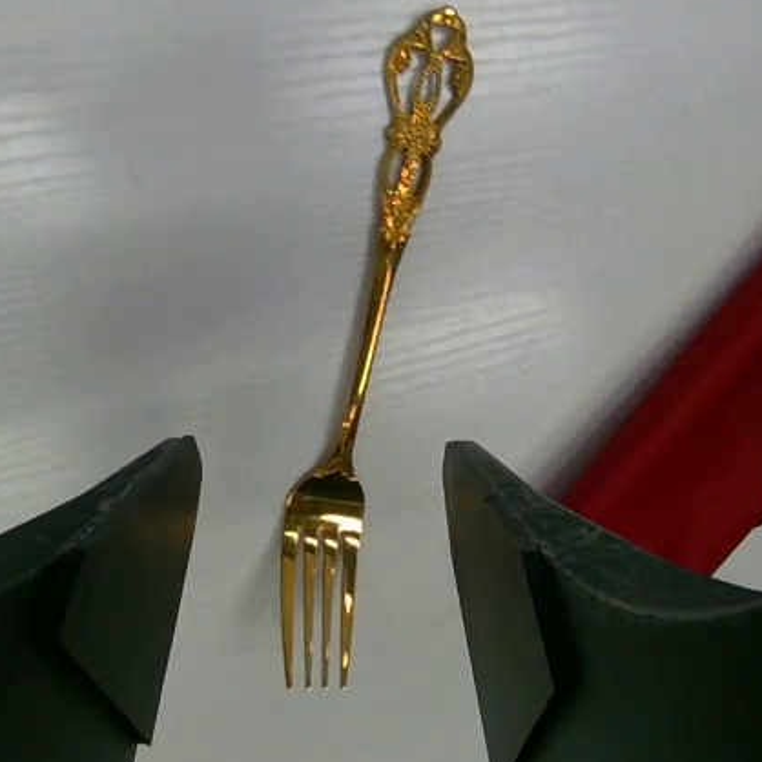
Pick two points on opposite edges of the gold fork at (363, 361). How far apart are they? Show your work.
Physical span ≈ 21.1 cm
Edge pixels: (302, 659), (437, 9)
Span in the image = √((437 - 302)² + (659 - 9)²) = 664 px
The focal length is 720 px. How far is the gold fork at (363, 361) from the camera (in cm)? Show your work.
Distance = focal length × physical span / span in the image = 720 × 21.1 / 664 = 22.9 cm
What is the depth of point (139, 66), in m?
0.182
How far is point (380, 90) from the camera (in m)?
0.201
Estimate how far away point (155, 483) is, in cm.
11.7
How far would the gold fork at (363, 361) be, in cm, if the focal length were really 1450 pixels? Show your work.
Distance = focal length × physical span / span in the image = 1450 × 21.1 / 664 = 46.1 cm
